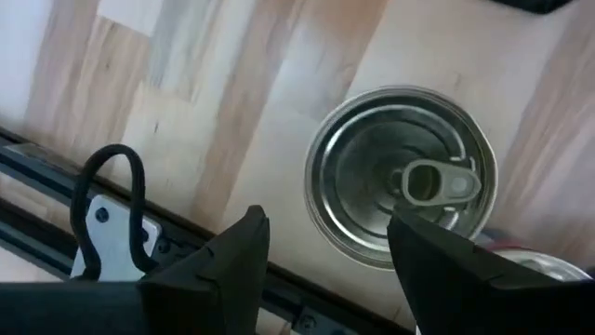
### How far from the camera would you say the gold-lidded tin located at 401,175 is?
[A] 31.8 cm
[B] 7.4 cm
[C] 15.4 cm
[C]

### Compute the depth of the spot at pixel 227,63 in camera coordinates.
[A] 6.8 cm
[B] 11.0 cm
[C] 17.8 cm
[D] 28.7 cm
[C]

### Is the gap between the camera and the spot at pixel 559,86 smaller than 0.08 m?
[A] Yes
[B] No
[B]

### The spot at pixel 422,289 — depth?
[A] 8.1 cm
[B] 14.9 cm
[A]

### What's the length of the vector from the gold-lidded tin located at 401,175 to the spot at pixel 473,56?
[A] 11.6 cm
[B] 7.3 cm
[B]

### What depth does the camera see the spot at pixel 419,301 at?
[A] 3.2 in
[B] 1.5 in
[A]

